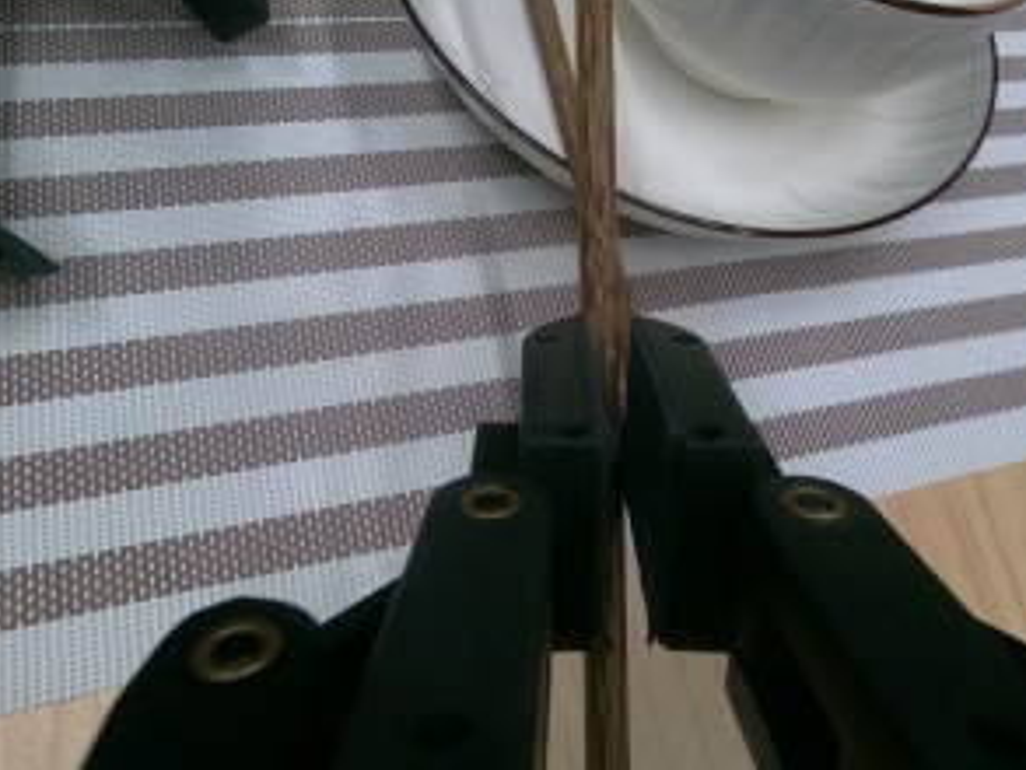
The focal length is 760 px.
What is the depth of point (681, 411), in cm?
8.2
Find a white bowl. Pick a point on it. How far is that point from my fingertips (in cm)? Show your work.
Where the fingertips would meet: pixel (591, 393), depth ~ 11.2 cm
White bowl: pixel (824, 1), depth ~ 15.7 cm
Forward = object depth - fingertip depth = 15.7 - 11.2 = 4.5 cm
Right of the fingertips ~ 5.2 cm
Down from the fingertips ~ -7.9 cm
Straight-line distance = sqrt(forward**2 + right**2 + down**2) = sqrt(4.5**2 + 5.2**2 + (-7.9)**2) = 10.5 cm
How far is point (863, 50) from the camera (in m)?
0.17
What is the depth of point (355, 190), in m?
0.20
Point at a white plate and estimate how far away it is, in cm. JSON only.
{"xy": [772, 183], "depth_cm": 21.5}
